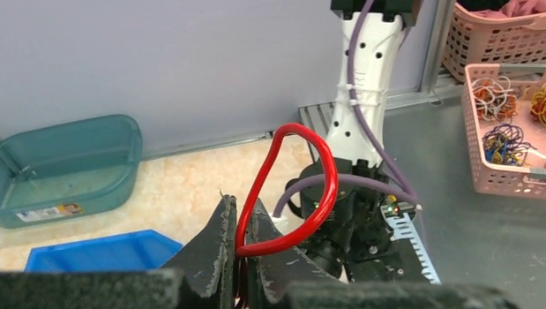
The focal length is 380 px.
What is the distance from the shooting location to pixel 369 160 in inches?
18.81

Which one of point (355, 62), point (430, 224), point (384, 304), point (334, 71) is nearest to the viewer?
point (384, 304)

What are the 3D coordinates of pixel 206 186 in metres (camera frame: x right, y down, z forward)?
(-0.139, 0.067, 0.788)

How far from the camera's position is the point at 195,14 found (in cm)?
73.0

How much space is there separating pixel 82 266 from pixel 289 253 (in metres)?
0.640

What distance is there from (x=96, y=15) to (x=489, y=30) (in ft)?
2.554

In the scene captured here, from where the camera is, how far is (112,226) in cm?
74.0

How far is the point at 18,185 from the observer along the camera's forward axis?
2.796 feet

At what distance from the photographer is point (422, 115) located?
0.868 metres

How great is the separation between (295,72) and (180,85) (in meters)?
0.256

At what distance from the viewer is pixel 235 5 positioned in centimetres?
73.2

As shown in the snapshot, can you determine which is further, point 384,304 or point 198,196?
point 198,196

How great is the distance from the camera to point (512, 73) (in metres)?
0.806

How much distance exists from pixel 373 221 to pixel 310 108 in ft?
1.150

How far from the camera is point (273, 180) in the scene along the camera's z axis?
783 millimetres

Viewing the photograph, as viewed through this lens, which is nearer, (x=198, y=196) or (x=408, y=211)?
(x=408, y=211)

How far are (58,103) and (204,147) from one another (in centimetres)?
33.9

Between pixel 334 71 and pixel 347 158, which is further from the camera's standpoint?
pixel 334 71

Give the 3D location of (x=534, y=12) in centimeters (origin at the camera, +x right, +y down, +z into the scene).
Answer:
(52.5, -28.5, 80.7)

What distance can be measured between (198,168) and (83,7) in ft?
1.274

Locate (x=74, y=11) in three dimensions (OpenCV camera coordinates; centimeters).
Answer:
(-37.3, -26.9, 68.5)

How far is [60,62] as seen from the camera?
0.748 m

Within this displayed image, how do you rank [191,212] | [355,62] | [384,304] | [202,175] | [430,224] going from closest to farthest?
[384,304] → [355,62] → [430,224] → [191,212] → [202,175]
